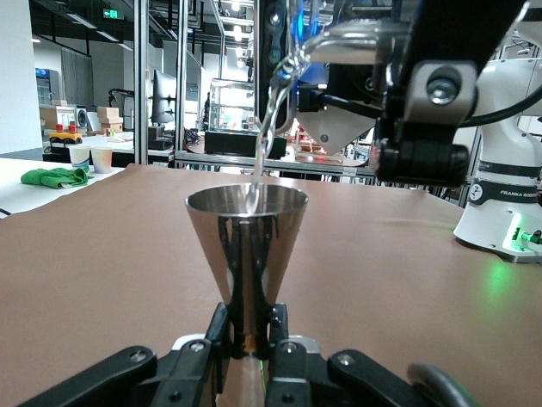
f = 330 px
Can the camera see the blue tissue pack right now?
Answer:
no
Give a pixel on any cup, and its distance along the optical axis in metres. Not visible? Then just say 'none'.
Answer:
[245, 243], 0.118 meters
What is the distance between the camera and the point at [343, 206] (metres)? Answer in a sentence.
Answer:
That's 0.992 meters.
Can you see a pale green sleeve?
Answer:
no
